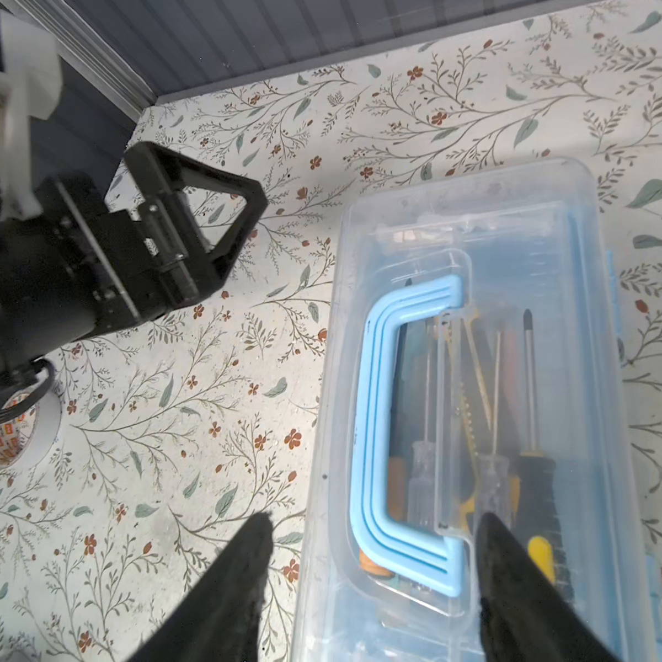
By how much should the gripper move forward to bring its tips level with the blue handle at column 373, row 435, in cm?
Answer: 7.8 cm
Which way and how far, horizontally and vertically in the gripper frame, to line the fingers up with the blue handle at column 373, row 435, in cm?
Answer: 0.2 cm right and 4.1 cm down
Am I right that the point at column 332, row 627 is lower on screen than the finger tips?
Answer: yes
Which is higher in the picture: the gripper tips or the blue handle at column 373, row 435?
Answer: the blue handle at column 373, row 435
